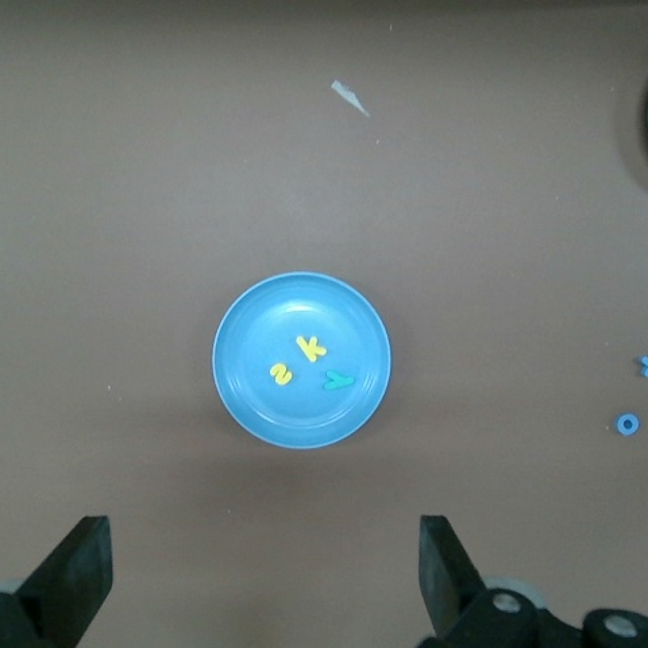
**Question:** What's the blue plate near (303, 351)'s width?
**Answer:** 19.7 cm.

